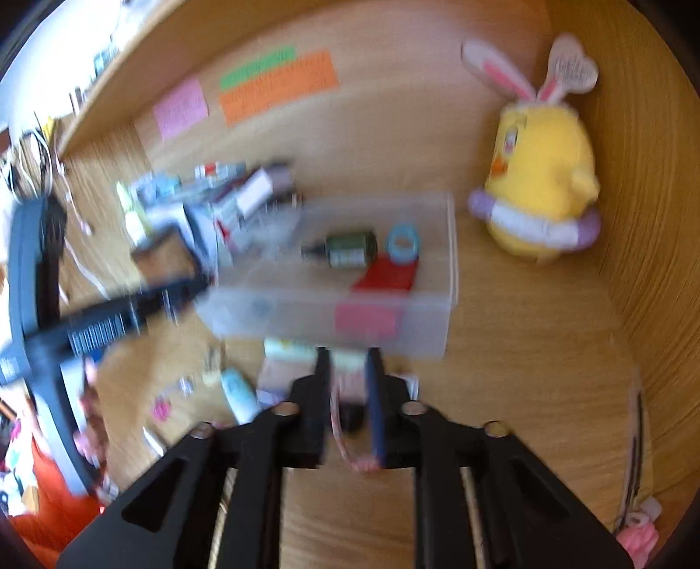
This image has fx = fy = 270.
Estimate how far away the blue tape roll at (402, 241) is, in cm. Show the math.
True span ≈ 3.8 cm
Edge pixels: (386, 244), (419, 244)
Span in the image = 419 - 386 = 33 px
Distance = focal length * true span / span in the image = 270 * 3.8 / 33 = 31.1 cm
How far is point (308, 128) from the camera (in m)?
0.358
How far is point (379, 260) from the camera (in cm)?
32.4
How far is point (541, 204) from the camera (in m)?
0.192
